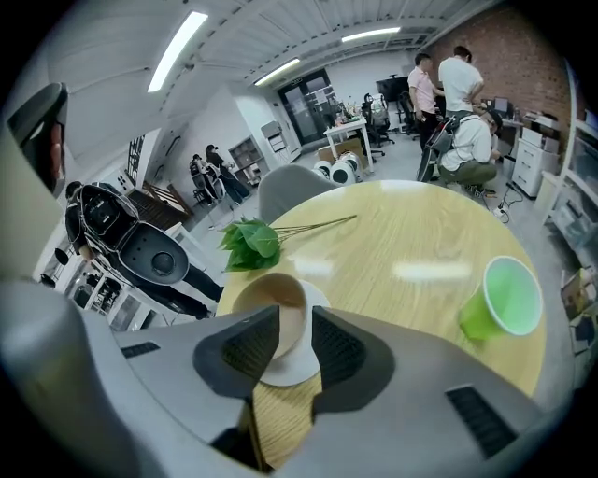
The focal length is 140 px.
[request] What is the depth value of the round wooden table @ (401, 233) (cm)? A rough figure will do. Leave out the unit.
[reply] 22
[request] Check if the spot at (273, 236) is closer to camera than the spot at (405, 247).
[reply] No.
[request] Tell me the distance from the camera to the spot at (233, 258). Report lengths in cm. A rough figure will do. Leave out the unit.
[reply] 29
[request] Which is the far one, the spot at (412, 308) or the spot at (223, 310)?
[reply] spot at (223, 310)
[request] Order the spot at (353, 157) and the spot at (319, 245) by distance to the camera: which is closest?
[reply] spot at (319, 245)
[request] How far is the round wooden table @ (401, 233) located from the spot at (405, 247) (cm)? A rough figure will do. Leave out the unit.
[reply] 3
